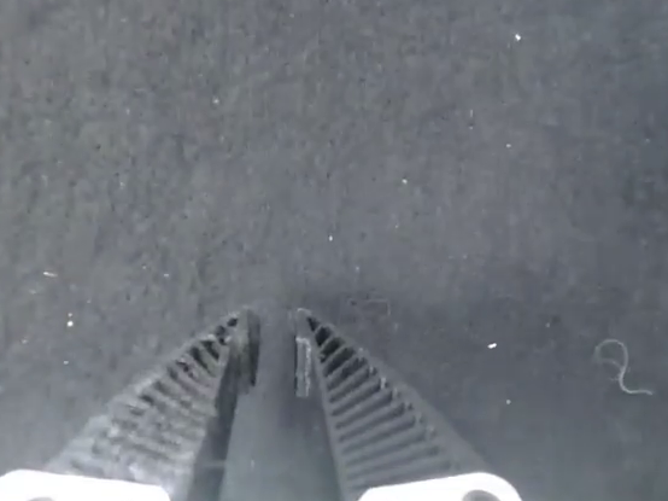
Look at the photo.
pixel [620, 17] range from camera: 6.3 in.
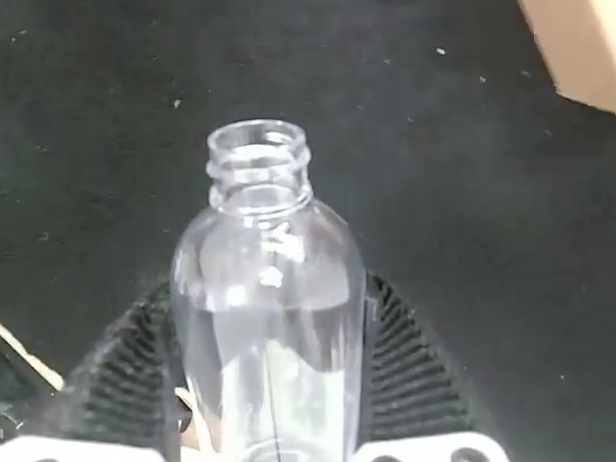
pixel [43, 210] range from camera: 8.8 in.
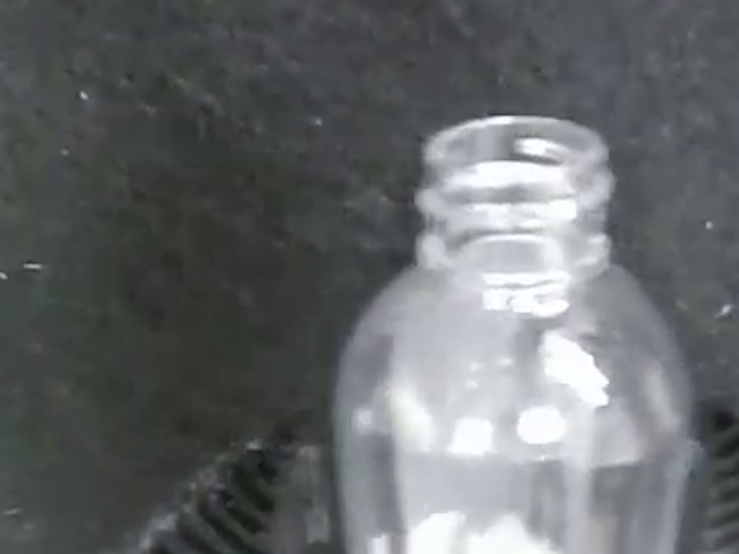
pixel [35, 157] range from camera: 4.8 in.
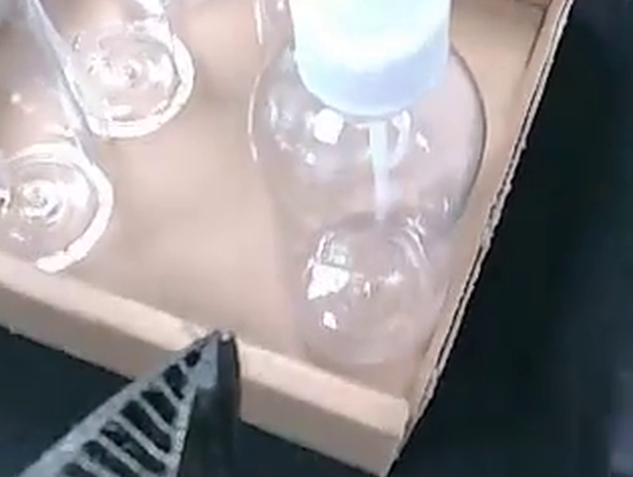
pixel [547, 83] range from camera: 10.0 in.
